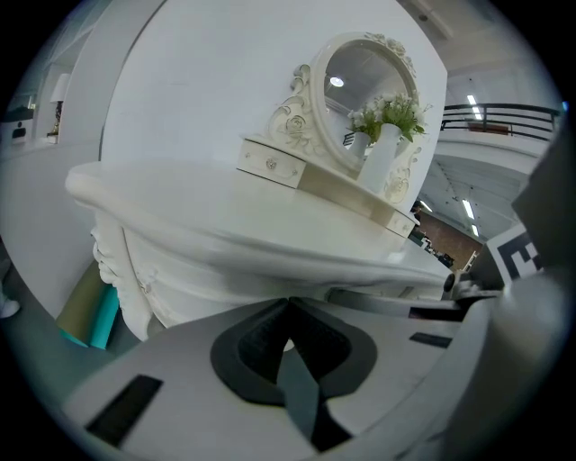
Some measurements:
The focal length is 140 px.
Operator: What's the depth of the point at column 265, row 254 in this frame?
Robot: About 7.4 cm.
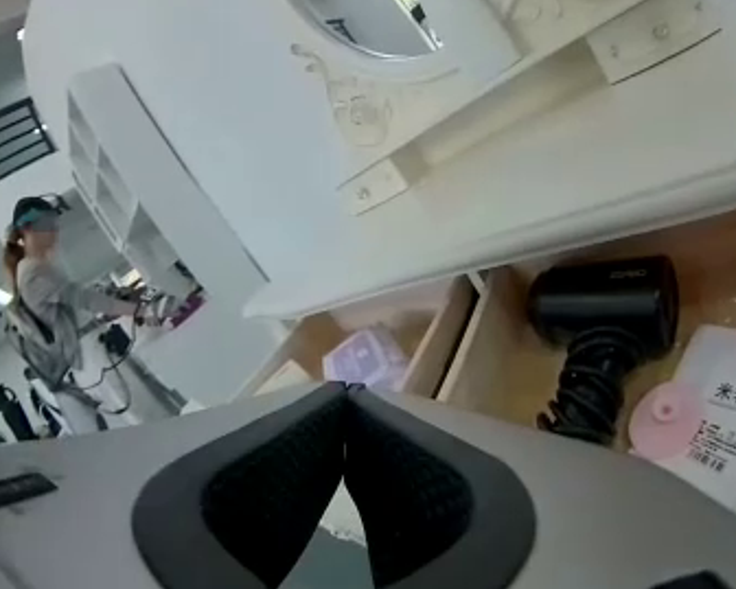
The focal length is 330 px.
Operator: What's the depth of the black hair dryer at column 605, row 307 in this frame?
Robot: About 22.3 cm.
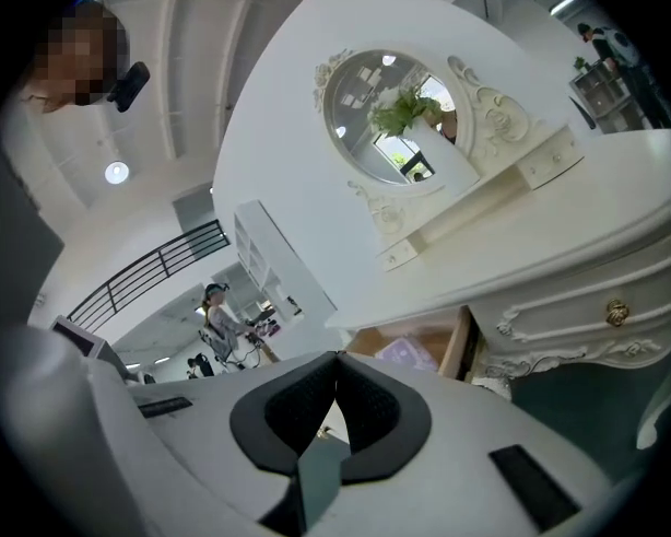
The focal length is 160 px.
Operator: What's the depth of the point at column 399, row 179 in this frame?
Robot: About 54.6 cm.
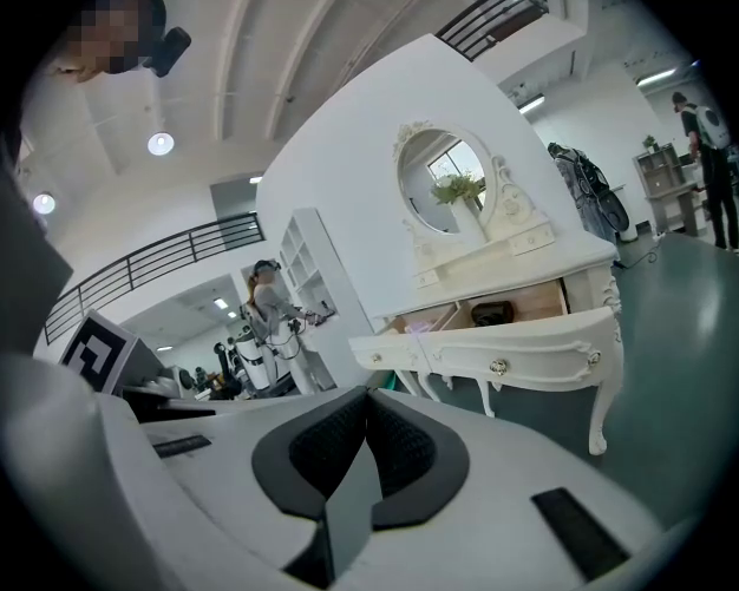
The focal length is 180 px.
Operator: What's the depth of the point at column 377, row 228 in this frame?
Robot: About 121.5 cm.
